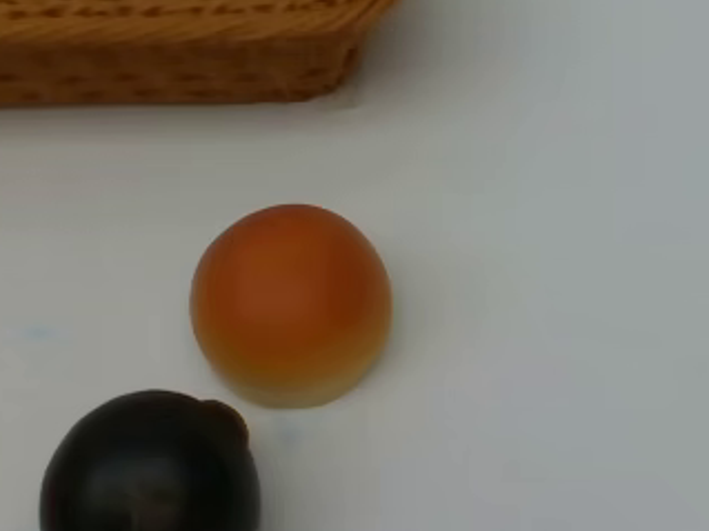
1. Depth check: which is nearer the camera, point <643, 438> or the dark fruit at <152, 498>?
the dark fruit at <152, 498>
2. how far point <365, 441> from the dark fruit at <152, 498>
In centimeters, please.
around 8.9 centimeters
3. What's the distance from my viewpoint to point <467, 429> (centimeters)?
around 44.3 centimeters
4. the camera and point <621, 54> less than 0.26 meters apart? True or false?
false
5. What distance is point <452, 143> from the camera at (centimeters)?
around 52.8 centimeters
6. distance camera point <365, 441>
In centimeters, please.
around 44.4 centimeters
